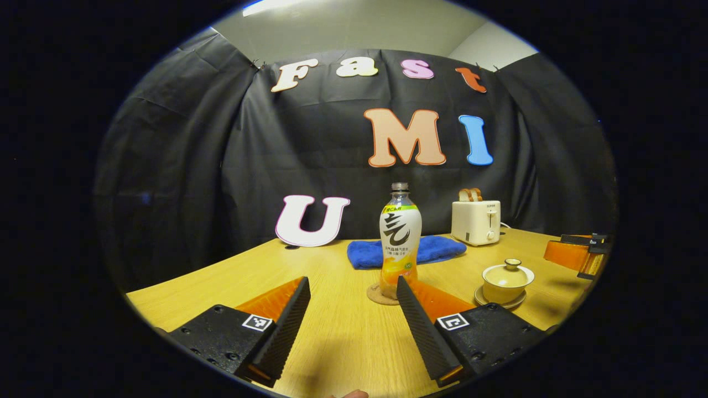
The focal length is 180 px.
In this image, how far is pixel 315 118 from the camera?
2.458 ft

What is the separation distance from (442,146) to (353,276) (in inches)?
28.58

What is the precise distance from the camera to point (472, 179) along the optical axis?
2.241 feet

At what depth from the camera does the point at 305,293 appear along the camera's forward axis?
0.393 feet

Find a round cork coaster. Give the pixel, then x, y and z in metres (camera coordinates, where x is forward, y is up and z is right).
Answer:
(378,294), at (0.253, -0.175, 0.041)

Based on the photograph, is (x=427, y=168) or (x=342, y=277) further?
(x=427, y=168)

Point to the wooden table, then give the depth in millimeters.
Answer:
(343, 331), 162 millimeters

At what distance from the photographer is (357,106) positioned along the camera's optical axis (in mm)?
728

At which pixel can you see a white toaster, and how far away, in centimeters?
(475, 221), 44.4 centimeters

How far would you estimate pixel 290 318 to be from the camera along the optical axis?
7.9 centimetres

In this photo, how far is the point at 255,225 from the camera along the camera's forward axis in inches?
28.23

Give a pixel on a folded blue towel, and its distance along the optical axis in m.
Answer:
(435, 251), 0.391 m

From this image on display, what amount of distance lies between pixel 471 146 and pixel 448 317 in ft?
2.897

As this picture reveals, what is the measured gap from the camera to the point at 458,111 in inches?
27.19

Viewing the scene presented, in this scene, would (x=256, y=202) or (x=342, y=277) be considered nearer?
(x=342, y=277)

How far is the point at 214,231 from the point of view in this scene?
1.953ft

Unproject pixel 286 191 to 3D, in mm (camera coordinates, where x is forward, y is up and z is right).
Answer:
(756, 50, -302)

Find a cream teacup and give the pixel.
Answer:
[506,283]

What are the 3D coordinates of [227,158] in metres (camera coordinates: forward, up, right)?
(0.649, 0.227, -0.587)

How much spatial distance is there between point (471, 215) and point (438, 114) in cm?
60.4

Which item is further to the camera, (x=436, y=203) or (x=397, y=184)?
(x=436, y=203)

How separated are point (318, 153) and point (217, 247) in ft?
2.248
